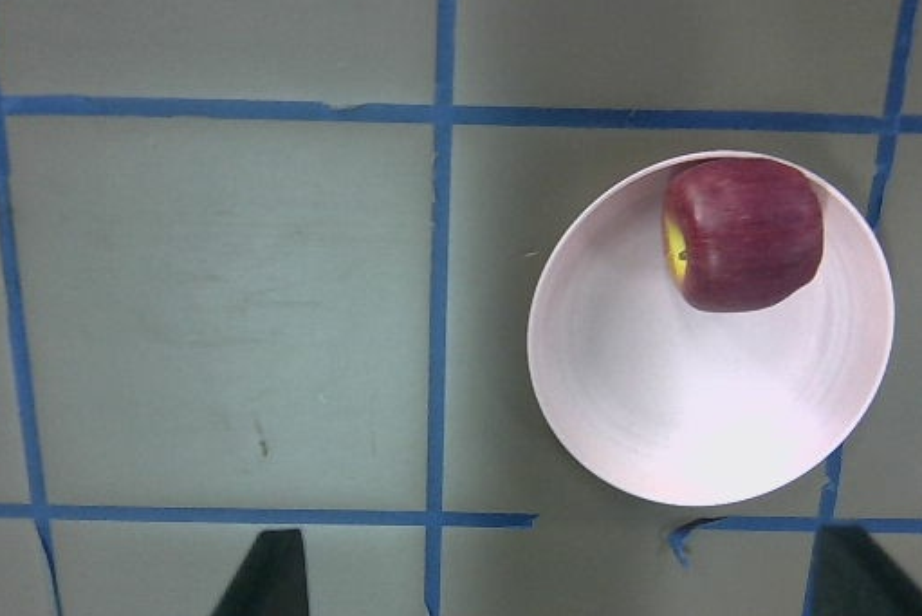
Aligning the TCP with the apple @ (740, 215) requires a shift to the right.
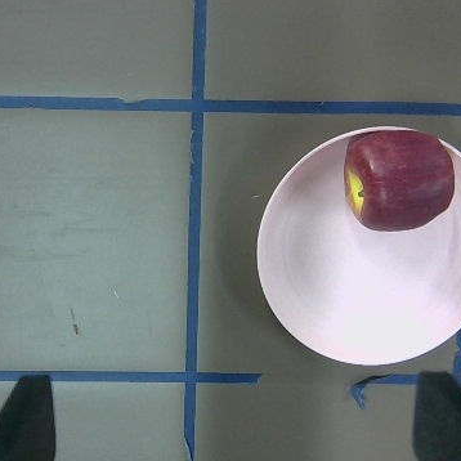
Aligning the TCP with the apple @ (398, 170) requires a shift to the right.
